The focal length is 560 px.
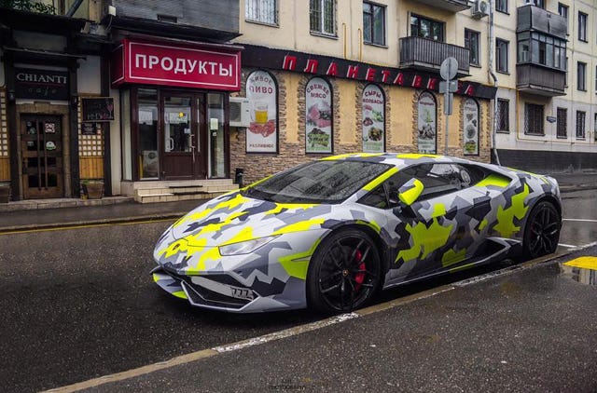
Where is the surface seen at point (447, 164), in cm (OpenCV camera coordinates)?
(149, -32, 561)

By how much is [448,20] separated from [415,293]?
2189cm

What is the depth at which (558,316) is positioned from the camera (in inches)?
164

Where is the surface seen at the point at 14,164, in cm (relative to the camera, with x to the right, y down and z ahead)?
(-696, -79, 1375)

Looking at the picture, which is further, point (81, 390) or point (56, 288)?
point (56, 288)

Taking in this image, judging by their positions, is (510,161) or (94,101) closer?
(94,101)

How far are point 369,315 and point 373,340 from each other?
0.51 meters

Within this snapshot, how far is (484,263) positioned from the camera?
5.58 m

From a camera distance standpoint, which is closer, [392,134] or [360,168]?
[360,168]

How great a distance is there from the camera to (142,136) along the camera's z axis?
50.0 ft

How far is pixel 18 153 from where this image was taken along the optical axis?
13891mm

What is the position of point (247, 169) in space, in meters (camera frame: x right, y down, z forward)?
(-1.63, -0.85, 17.94)

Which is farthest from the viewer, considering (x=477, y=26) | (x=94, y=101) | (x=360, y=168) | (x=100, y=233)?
(x=477, y=26)

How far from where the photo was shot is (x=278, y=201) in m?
4.79

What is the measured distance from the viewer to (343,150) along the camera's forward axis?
20500 mm

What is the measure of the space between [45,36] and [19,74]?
118 cm

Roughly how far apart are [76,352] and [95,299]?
4.35ft

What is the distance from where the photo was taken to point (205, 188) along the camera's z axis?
15672mm

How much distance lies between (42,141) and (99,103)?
1.72m

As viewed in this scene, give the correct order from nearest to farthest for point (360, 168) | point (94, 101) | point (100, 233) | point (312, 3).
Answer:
point (360, 168), point (100, 233), point (94, 101), point (312, 3)

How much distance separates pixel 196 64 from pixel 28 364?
42.9 ft

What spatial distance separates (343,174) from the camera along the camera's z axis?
5172 mm

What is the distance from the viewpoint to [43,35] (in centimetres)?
1397
